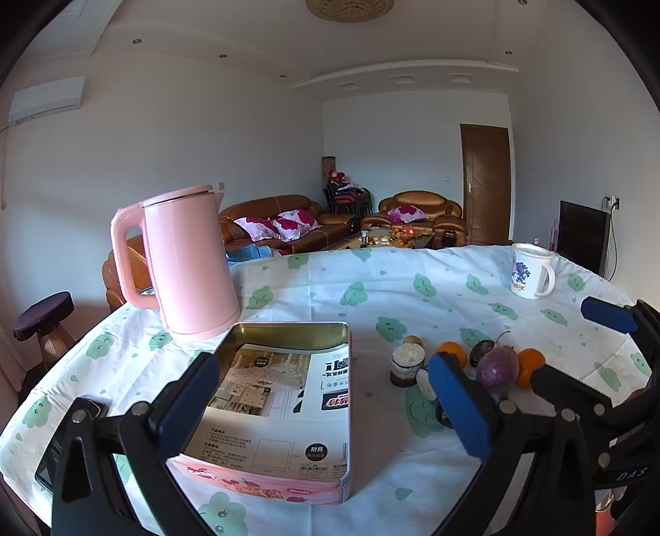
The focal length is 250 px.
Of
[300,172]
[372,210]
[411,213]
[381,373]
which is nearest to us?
[381,373]

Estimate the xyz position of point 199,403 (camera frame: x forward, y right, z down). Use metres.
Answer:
(0.080, -0.048, 0.047)

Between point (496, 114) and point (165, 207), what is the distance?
4.87 m

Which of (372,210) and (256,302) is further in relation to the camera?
(372,210)

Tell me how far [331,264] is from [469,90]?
4.72 m

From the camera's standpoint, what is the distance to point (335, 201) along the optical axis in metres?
4.14

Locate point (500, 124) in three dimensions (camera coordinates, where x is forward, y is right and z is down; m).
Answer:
(2.835, 2.999, -2.659)

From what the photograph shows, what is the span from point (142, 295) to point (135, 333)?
3.32 inches

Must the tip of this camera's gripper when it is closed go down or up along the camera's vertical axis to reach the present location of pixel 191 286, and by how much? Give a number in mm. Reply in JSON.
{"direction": "up", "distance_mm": 28}

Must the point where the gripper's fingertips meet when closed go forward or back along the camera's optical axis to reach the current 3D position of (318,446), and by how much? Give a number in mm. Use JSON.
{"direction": "forward", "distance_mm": 56}

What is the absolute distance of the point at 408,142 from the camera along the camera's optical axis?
12.212 ft

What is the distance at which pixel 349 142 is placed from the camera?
165.88 inches

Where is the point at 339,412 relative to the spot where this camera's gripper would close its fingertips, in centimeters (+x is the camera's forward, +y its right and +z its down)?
(9.1, 1.6, 9.2)

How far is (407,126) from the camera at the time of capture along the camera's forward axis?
3626mm

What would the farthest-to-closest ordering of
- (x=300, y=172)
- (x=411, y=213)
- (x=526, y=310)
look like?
(x=300, y=172), (x=411, y=213), (x=526, y=310)

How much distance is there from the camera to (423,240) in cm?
224.1

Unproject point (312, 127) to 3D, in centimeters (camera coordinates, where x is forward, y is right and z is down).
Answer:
(406.3, -20.5, -287.1)

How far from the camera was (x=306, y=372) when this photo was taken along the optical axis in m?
0.28

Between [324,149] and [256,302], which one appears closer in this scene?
[256,302]

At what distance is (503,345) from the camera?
277mm

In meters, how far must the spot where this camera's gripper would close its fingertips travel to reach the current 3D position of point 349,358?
0.12

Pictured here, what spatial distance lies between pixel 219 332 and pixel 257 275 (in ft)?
0.53

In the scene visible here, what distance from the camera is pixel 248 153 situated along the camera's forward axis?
2981 millimetres

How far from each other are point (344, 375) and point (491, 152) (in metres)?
4.62

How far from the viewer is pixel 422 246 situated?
2.09m

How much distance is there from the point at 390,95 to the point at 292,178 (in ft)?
7.98
